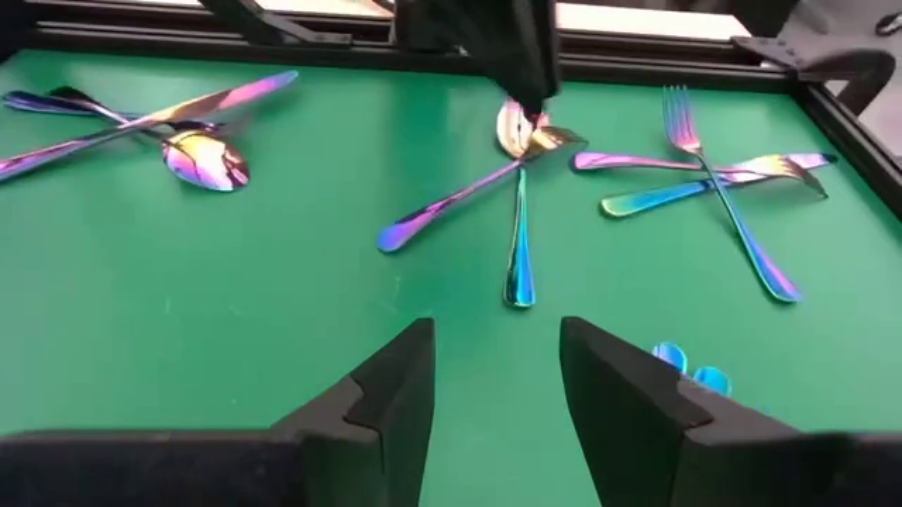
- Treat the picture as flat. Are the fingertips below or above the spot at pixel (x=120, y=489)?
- In the picture, the fingertips are above the spot at pixel (x=120, y=489).
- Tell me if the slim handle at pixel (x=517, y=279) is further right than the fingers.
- Yes
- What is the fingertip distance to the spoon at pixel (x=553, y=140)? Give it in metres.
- The spoon at pixel (x=553, y=140) is 0.278 metres away.
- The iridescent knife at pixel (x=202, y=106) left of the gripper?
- Yes
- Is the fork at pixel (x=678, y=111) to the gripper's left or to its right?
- right
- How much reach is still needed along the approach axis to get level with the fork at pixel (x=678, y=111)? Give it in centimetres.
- Close to 33.3 centimetres.
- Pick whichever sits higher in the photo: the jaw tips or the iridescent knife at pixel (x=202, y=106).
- In the photo, the iridescent knife at pixel (x=202, y=106) appears higher than the jaw tips.
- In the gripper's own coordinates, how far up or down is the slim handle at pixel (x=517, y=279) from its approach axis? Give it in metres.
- The up/down move of the end effector in its own frame that lines it up with the slim handle at pixel (x=517, y=279) is 0.054 metres down.
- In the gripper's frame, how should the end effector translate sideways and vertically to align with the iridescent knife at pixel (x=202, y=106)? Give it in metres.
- It's 0.203 metres left and 0.041 metres up in the gripper's frame.
